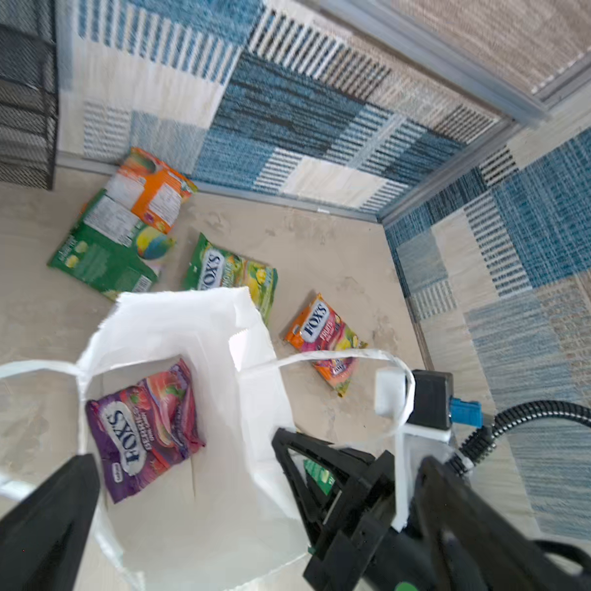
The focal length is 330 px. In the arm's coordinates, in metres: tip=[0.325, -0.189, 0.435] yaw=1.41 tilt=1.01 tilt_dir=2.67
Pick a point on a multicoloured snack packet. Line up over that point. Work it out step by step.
Multicoloured snack packet: pixel (143, 421)
Going straight down, the gripper lands at: (105, 470)
Gap right in the picture: about 0.032 m
Gap up in the picture: about 0.053 m
Picture right, in the arm's axes = (cos(yaw), sin(yaw)) = (cos(1.41), sin(1.41)) = (0.160, 0.987)
Picture up, in the arm's axes = (-sin(yaw), cos(yaw)) = (-0.987, 0.160)
Move = gap right * picture right + gap up * picture up = 0.032 * (0.160, 0.987) + 0.053 * (-0.987, 0.160) = (-0.047, 0.040) m
Goal = tip + move = (0.325, -0.189) + (-0.047, 0.040) = (0.278, -0.149) m
Length of the move = sqrt((-0.047)^2 + 0.040^2) = 0.062 m
Already lined up (within 0.02 m)? 0.062 >= 0.02, so no
